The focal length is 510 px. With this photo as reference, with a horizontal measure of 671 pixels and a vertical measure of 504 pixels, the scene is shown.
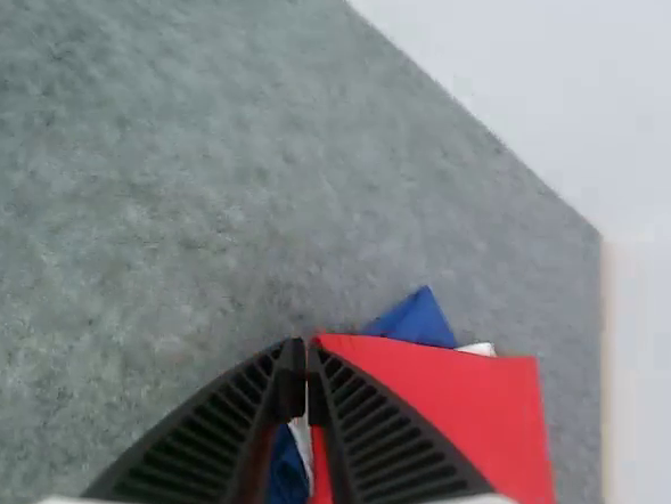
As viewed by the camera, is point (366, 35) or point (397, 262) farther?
point (366, 35)

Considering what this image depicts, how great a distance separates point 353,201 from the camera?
358 mm

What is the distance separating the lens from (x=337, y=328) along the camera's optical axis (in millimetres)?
319

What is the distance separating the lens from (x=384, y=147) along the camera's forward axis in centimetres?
39.2

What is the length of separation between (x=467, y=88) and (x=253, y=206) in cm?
27.6

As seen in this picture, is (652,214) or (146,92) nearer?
(146,92)

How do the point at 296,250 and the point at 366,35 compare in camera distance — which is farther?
the point at 366,35

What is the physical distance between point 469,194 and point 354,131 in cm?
12.4

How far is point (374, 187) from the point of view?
373mm

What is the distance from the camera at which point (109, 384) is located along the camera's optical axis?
237mm

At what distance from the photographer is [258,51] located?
34.5cm

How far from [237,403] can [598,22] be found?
443 millimetres

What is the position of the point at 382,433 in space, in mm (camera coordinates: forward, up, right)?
(97, -35, 9)

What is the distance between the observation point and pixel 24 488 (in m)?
0.207

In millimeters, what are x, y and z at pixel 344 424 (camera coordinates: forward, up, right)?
(101, -34, 2)

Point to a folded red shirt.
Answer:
[450,408]

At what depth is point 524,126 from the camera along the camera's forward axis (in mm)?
508

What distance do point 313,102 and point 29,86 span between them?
175 mm
